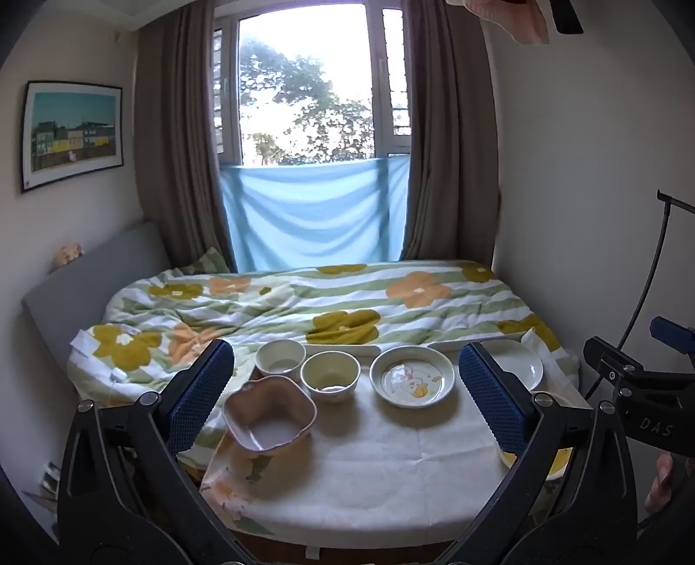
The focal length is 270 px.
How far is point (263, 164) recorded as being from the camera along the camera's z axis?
1.532m

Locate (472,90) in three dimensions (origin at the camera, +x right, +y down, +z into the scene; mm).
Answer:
(687, -992, 1128)

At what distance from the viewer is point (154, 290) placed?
1042 millimetres

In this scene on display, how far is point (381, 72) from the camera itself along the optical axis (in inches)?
51.28

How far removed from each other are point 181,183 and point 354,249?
3.914 ft

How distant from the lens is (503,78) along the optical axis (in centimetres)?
98.2

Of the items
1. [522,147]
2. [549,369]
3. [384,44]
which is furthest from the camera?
[384,44]

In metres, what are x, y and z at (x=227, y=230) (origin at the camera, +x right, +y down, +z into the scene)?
(-0.793, -0.242, 1.598)

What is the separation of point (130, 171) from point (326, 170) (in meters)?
1.311

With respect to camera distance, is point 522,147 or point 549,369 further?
point 522,147

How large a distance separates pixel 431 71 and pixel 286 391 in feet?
5.079

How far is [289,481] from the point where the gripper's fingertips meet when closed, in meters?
0.357

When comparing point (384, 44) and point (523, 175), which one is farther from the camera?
point (384, 44)

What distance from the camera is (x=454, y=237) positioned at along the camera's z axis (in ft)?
4.984

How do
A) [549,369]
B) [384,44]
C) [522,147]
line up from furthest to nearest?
[384,44], [522,147], [549,369]

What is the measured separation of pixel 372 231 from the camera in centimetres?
168.3

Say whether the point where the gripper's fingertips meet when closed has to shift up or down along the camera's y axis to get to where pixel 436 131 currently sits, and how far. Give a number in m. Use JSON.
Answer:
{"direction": "up", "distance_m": 0.762}

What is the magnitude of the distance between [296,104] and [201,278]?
1.179 metres

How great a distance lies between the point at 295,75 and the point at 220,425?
1751 millimetres

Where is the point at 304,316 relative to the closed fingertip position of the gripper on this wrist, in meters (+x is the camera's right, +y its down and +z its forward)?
(-0.182, 0.160, 0.925)

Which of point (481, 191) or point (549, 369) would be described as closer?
point (549, 369)

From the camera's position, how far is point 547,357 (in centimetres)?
42.7

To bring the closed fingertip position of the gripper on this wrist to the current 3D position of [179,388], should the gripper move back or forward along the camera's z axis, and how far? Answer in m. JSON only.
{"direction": "back", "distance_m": 0.057}

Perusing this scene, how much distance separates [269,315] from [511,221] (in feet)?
4.289

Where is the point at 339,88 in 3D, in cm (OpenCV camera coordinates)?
(-5.9, -109.8, 136.2)

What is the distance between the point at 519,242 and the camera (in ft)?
3.879

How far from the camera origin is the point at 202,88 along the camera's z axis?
44.00 inches
